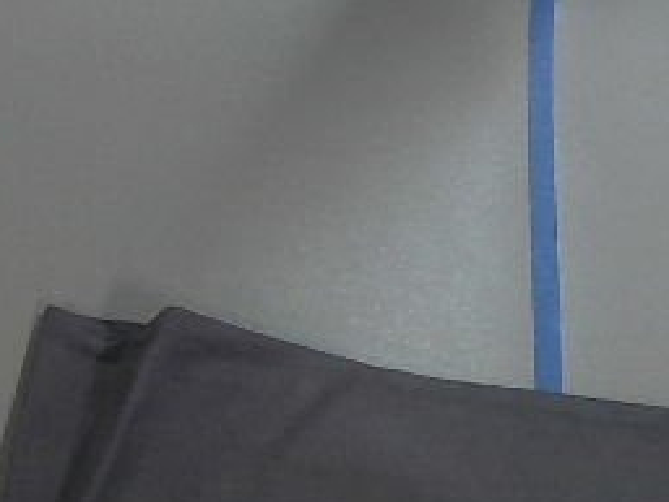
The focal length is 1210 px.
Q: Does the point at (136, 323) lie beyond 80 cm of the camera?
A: nope
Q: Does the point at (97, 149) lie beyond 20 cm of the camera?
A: yep
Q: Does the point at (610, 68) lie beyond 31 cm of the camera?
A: yep
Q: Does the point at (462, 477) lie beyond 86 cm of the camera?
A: nope
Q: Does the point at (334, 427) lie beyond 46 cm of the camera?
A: nope
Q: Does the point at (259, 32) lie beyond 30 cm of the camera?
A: yep
